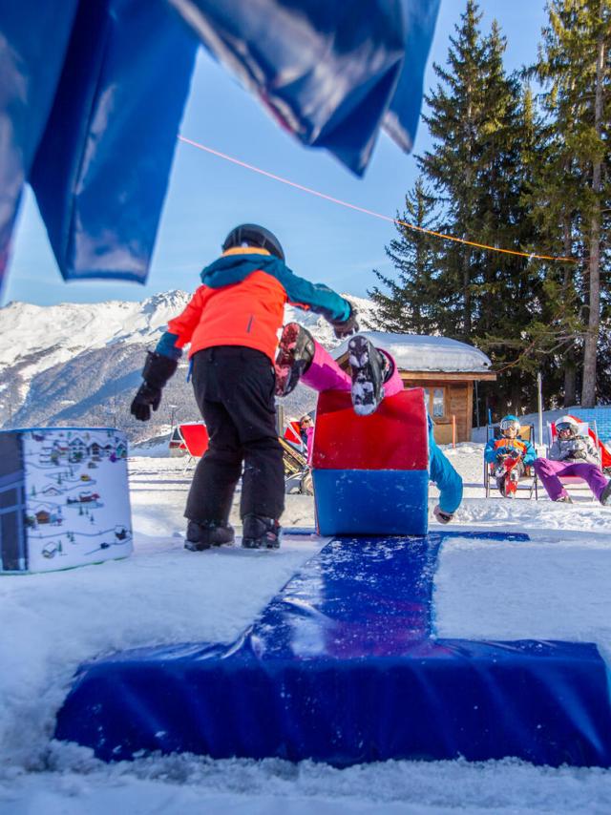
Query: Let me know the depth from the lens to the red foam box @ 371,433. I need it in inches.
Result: 113.5 inches
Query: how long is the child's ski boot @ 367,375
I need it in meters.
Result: 0.265 meters
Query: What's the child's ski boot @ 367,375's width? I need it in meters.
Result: 0.119 meters
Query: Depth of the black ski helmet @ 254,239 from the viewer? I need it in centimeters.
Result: 275.7 centimeters
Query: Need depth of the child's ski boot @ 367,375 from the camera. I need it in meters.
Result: 2.783 meters
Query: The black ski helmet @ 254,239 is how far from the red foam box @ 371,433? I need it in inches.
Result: 31.0 inches
